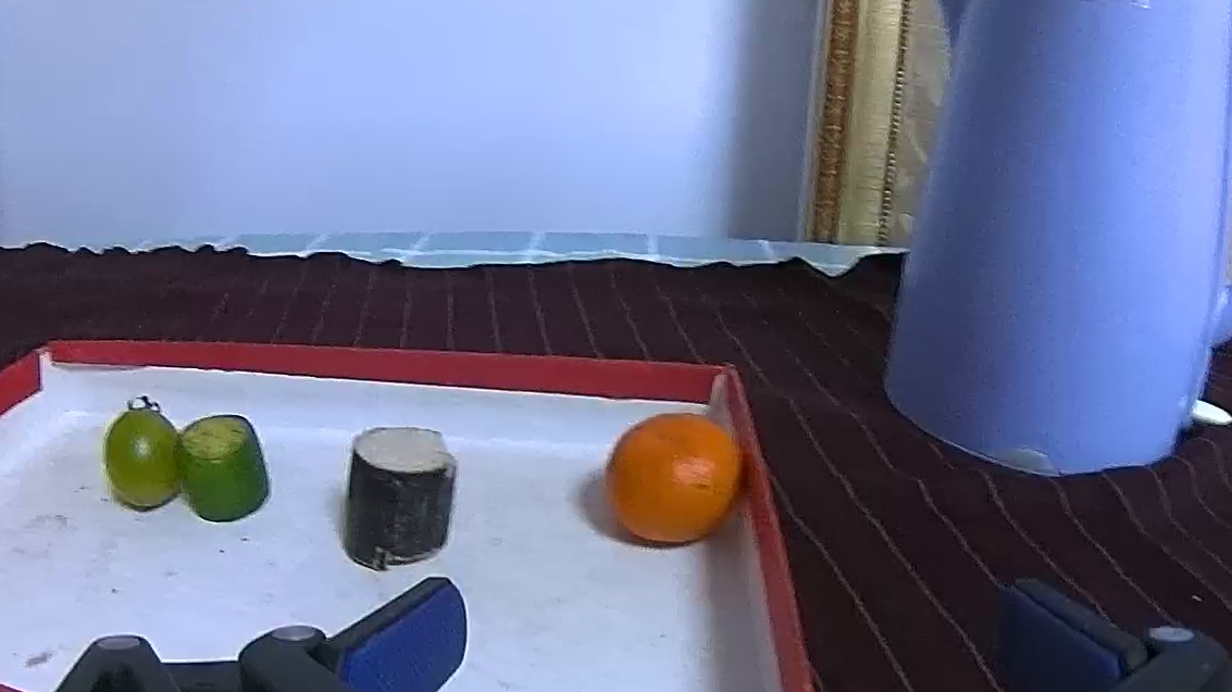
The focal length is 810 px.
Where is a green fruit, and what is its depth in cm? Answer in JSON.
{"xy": [140, 450], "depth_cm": 22.3}
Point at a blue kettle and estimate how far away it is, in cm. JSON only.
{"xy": [1065, 293], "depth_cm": 29.8}
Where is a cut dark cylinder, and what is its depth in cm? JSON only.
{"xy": [400, 469], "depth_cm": 21.5}
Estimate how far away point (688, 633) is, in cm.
21.6
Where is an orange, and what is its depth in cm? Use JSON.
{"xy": [672, 475], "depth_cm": 23.8}
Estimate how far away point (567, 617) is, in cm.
21.6
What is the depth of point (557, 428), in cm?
30.1
